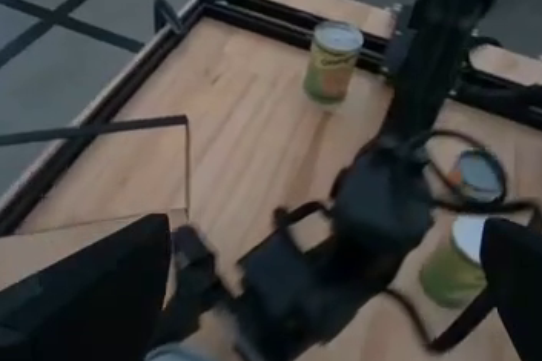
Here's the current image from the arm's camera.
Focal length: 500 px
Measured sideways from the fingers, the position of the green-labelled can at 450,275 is 6.0 inches to the right.
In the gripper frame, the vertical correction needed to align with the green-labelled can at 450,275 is 9.1 inches down.
